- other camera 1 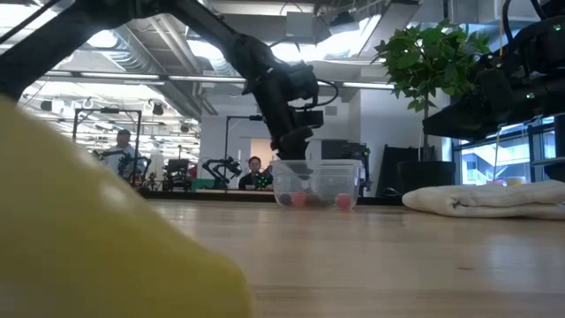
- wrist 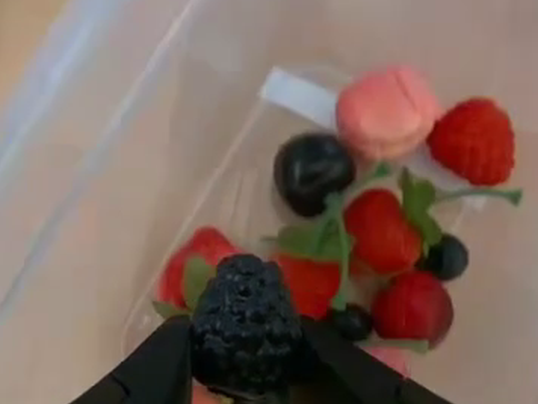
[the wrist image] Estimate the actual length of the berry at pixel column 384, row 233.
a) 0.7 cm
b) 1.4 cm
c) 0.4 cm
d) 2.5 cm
d)
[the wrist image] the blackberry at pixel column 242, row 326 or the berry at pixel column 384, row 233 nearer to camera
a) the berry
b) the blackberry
b)
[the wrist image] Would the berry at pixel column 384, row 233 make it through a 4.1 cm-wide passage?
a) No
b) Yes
b)
